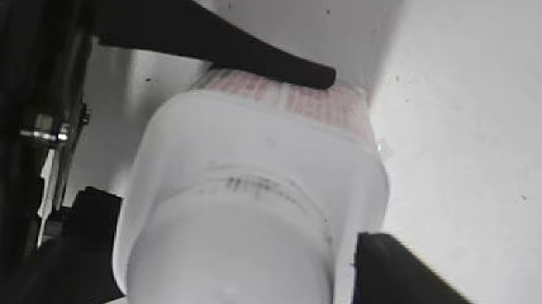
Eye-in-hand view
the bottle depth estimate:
12.3 cm
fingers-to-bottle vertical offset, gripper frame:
up by 1.8 cm
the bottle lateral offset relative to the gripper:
right by 0.8 cm
